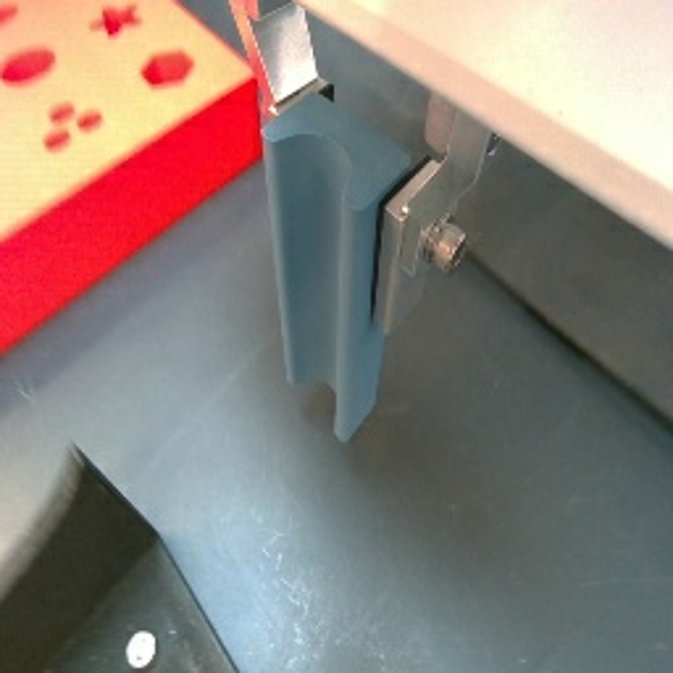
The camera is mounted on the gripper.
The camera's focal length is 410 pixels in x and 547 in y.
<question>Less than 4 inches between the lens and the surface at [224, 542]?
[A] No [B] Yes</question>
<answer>[A] No</answer>
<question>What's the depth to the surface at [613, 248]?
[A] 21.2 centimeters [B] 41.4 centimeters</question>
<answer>[A] 21.2 centimeters</answer>
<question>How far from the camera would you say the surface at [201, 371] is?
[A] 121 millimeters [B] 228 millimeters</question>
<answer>[B] 228 millimeters</answer>
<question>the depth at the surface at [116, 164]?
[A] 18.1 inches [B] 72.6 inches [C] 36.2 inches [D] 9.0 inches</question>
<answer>[D] 9.0 inches</answer>
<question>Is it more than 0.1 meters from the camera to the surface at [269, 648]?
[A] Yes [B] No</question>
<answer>[A] Yes</answer>
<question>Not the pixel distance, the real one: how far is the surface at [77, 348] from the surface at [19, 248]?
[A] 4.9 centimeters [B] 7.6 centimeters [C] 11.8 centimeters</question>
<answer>[A] 4.9 centimeters</answer>
